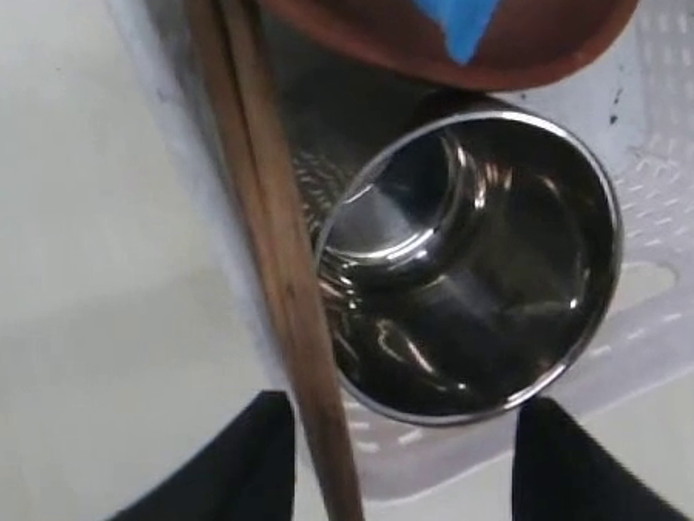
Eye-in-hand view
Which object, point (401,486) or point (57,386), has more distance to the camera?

point (57,386)

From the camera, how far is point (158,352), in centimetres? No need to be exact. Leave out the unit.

22

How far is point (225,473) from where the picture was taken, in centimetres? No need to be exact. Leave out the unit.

9

